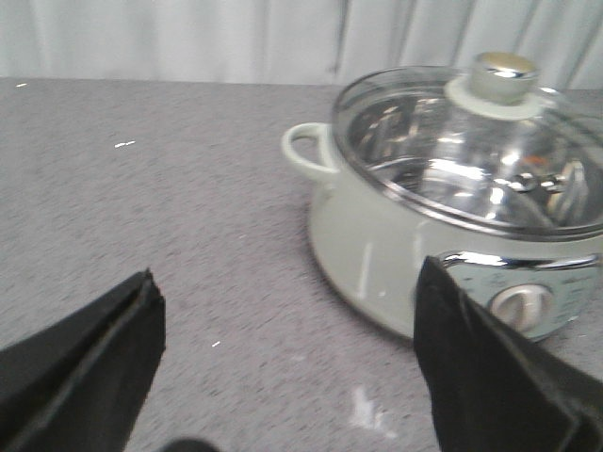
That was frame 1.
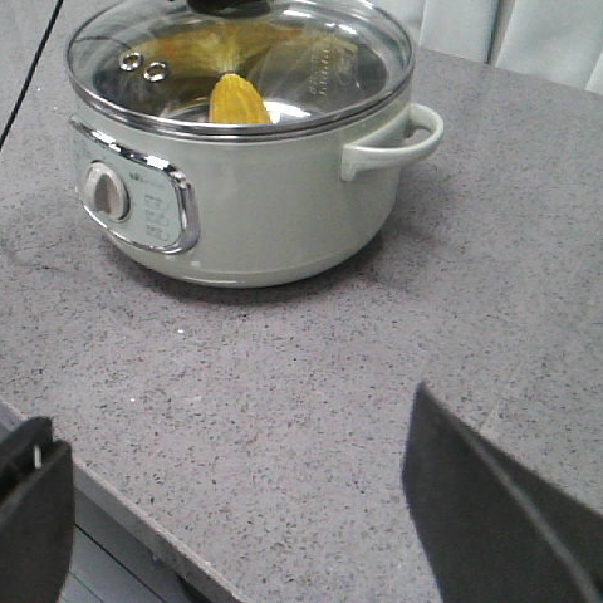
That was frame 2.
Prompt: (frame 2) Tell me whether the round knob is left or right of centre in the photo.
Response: left

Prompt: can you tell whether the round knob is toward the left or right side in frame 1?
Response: right

